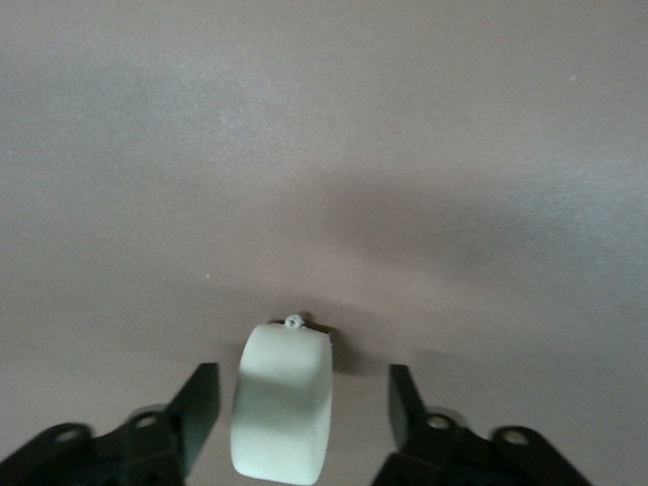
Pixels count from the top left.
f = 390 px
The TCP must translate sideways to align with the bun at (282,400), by 0.5 centimeters left.
